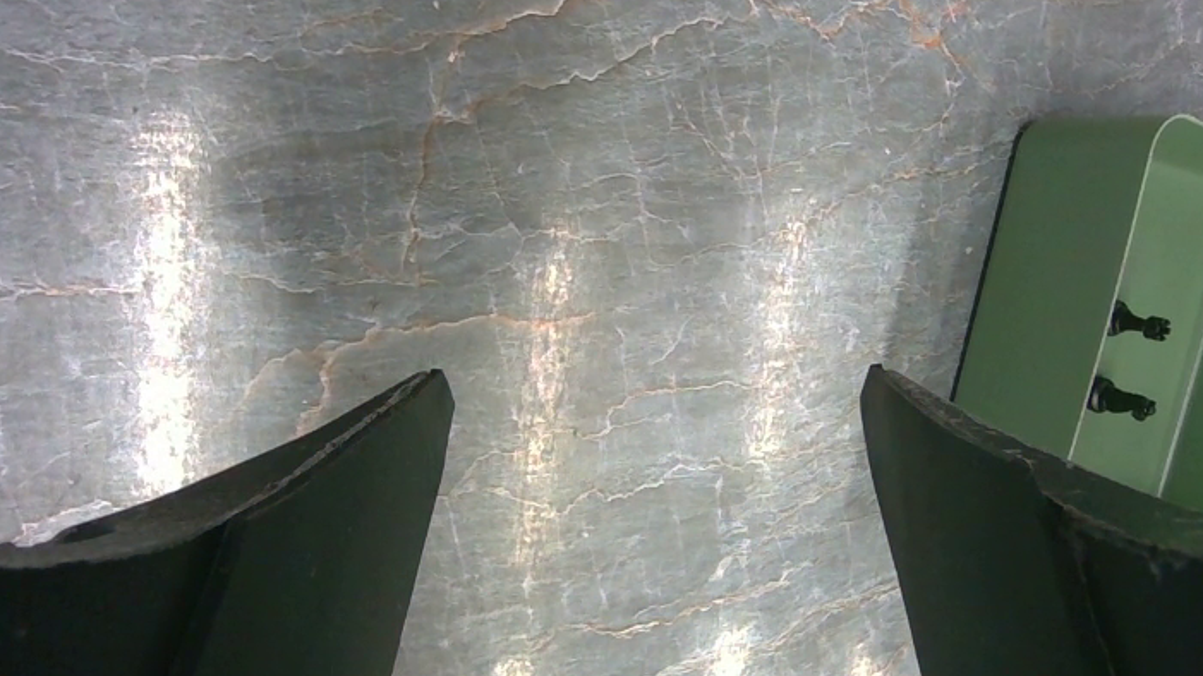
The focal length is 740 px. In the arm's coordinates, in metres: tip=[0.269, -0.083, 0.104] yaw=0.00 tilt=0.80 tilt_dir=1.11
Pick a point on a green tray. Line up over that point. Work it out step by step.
Green tray: at (1169, 220)
Going straight down, the gripper lands at: (530, 302)
Gap right in the picture ≈ 0.323 m
Gap up in the picture ≈ 0.015 m
Picture right, in the arm's axes = (cos(yaw), sin(yaw)) = (cos(0.00), sin(0.00)) = (1.000, 0.000)
Picture up, in the arm's axes = (-sin(yaw), cos(yaw)) = (0.000, 1.000)
Move = gap right × picture right + gap up × picture up = 0.323 × (1.000, 0.000) + 0.015 × (0.000, 1.000) = (0.323, 0.015) m
Target = tip + move = (0.269, -0.083) + (0.323, 0.015) = (0.592, -0.068) m
Distance to move = √(0.323² + 0.015²) = 0.323 m
Already lined up (within 0.02 m)? 0.323 ≥ 0.02, so no
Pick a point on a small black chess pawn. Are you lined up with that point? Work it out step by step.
Small black chess pawn: at (1109, 400)
Going straight down, the gripper lands at: (530, 302)
Gap right in the picture ≈ 0.281 m
Gap up in the picture ≈ -0.071 m
Picture right, in the arm's axes = (cos(yaw), sin(yaw)) = (cos(0.00), sin(0.00)) = (1.000, 0.000)
Picture up, in the arm's axes = (-sin(yaw), cos(yaw)) = (0.000, 1.000)
Move = gap right × picture right + gap up × picture up = 0.281 × (1.000, 0.000) + (-0.071) × (0.000, 1.000) = (0.281, -0.071) m
Target = tip + move = (0.269, -0.083) + (0.281, -0.071) = (0.550, -0.154) m
Distance to move = √(0.281² + (-0.071)²) = 0.290 m
Lined up (within 0.02 m)? 0.290 ≥ 0.02, so no
